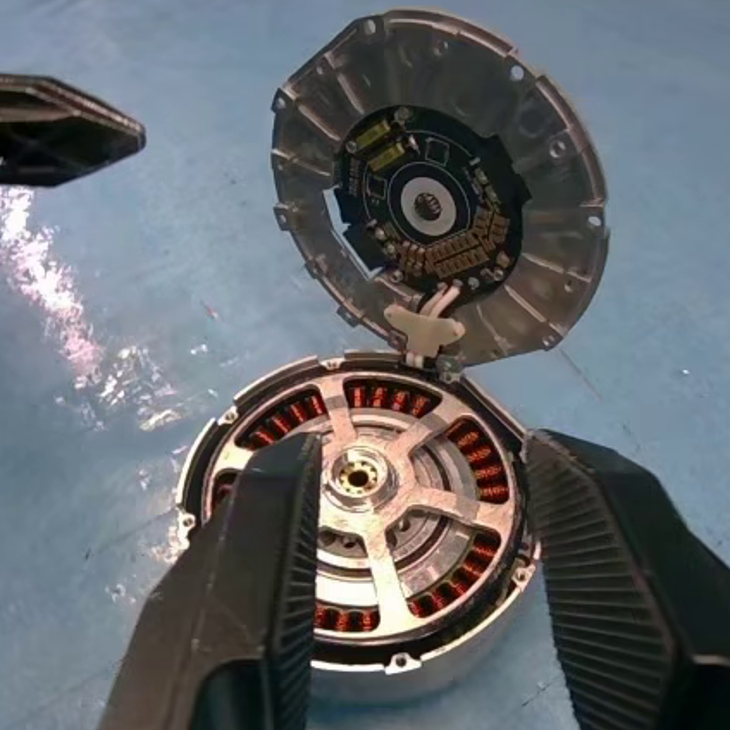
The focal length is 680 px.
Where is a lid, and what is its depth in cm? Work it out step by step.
Pixel: (453, 160)
Edge pixels: (318, 54), (565, 332)
Span in the image = √((565 - 318)² + (332 - 54)²) = 372 px
Real span ≈ 9.0 cm
Depth = focal length · real span / span in the image = 680 · 9.0 / 372 = 16.5 cm
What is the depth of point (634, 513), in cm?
7.4
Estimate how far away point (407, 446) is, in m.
0.190
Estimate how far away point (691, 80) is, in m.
0.365
